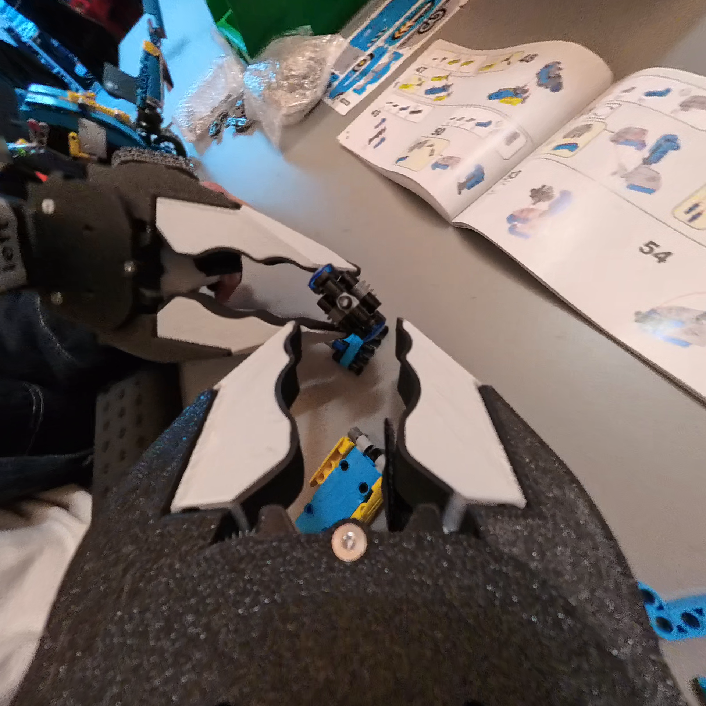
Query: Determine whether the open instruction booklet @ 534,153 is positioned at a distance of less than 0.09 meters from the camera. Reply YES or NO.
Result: NO
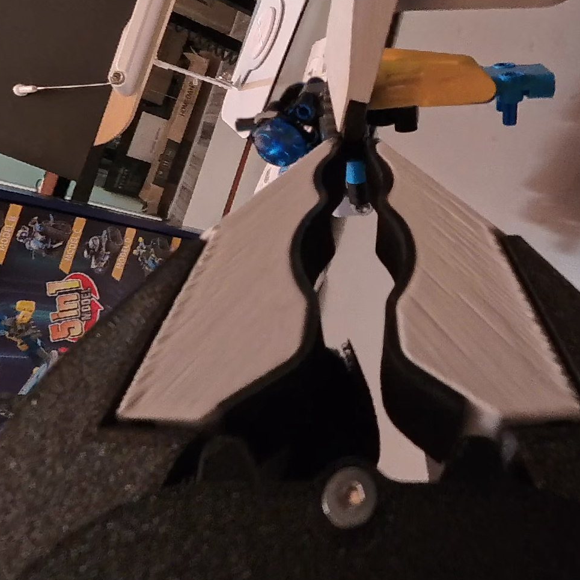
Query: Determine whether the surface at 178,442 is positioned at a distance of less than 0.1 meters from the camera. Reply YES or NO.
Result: YES
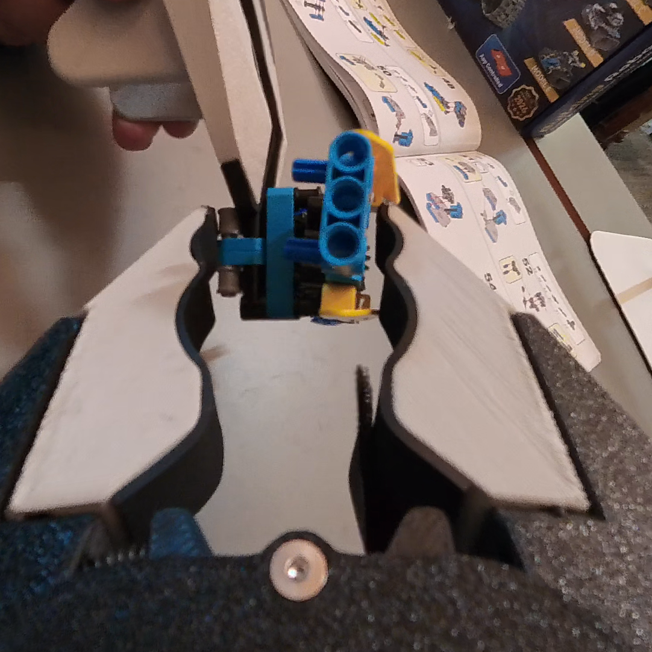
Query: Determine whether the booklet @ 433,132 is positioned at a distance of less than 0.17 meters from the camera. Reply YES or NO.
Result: NO
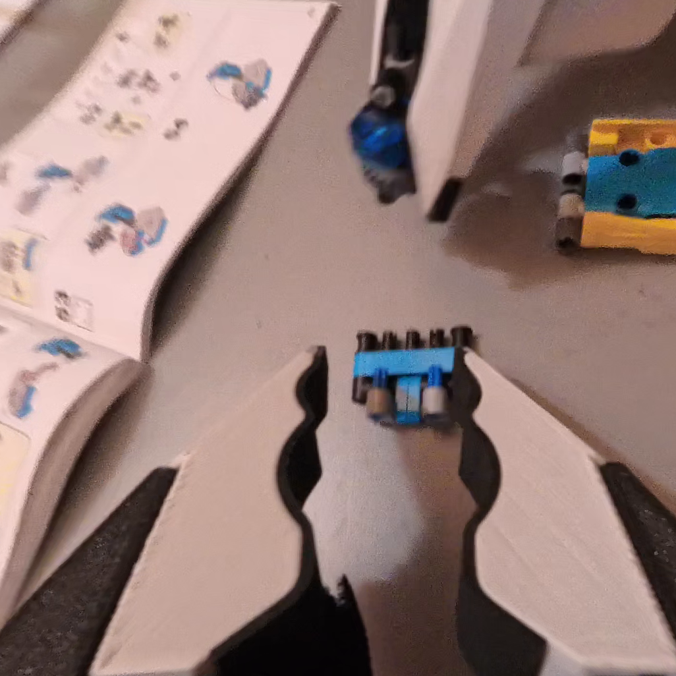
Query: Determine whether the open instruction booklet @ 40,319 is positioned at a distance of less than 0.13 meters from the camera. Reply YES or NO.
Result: NO
